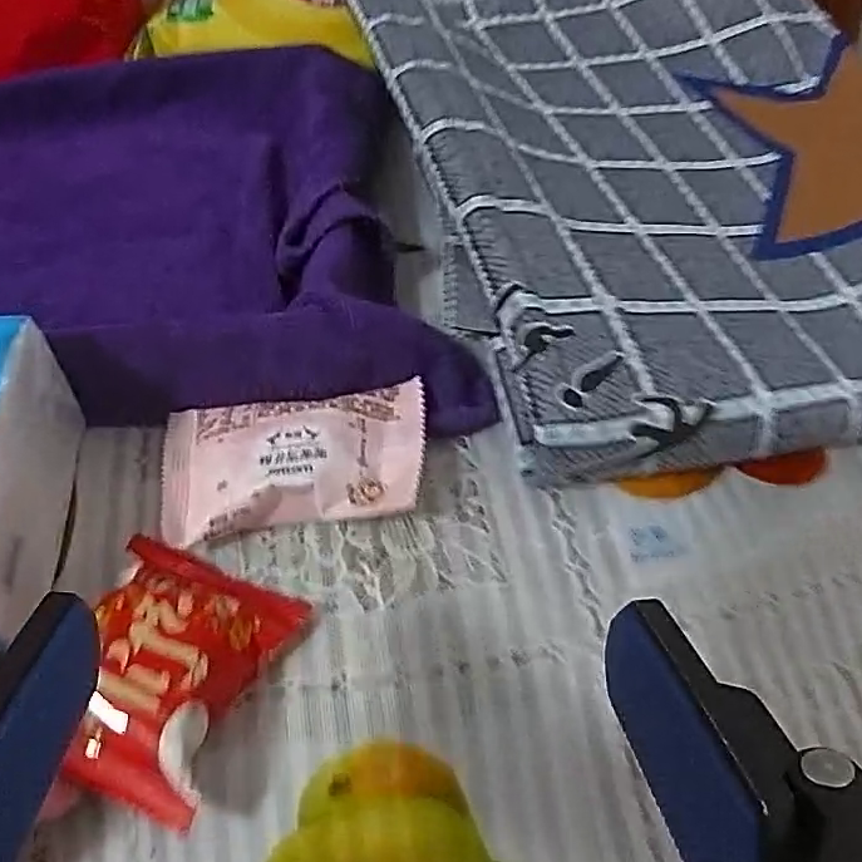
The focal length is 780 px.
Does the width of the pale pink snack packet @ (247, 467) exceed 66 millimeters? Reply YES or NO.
NO.
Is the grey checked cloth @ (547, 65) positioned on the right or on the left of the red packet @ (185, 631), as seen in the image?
right
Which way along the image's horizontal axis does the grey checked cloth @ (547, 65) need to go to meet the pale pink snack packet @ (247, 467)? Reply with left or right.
left
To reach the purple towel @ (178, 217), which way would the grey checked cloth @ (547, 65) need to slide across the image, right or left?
left
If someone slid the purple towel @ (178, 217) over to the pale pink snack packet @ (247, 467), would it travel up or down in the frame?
down
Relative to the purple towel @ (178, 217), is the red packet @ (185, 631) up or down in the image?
down
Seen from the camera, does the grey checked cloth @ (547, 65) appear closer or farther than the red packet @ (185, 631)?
farther
